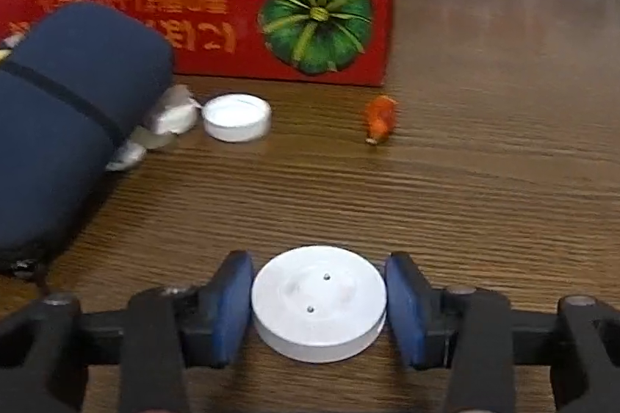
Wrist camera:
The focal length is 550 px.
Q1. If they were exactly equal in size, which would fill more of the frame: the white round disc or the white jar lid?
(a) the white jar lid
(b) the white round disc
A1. (b) the white round disc

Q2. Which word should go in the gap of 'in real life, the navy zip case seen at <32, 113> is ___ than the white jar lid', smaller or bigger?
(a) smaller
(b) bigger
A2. (b) bigger

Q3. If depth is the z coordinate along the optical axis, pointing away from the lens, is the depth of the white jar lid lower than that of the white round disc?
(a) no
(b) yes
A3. (a) no

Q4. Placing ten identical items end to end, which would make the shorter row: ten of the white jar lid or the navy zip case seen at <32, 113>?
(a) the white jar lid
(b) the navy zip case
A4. (a) the white jar lid

